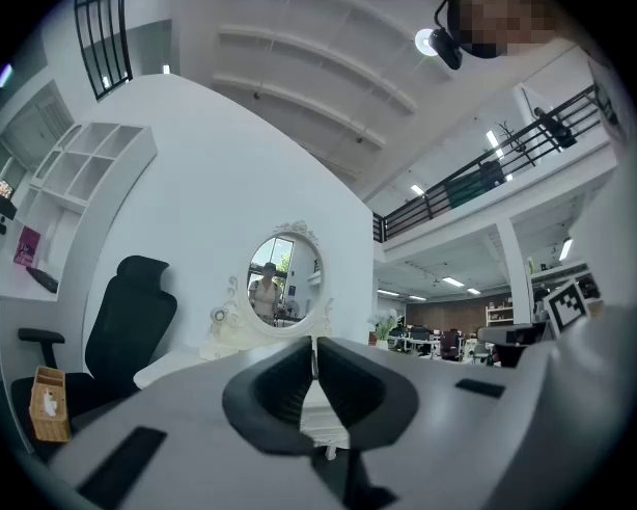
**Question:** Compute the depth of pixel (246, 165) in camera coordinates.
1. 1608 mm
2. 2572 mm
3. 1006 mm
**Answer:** 3

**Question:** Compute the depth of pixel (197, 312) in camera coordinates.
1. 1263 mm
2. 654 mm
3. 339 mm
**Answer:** 2

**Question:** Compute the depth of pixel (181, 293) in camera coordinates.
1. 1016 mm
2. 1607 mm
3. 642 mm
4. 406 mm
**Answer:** 3

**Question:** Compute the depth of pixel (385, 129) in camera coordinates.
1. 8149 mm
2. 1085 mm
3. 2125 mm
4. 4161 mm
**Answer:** 4

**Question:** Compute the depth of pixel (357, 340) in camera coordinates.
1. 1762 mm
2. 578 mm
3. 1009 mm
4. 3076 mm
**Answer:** 3

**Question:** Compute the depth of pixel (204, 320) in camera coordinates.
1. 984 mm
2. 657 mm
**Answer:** 2

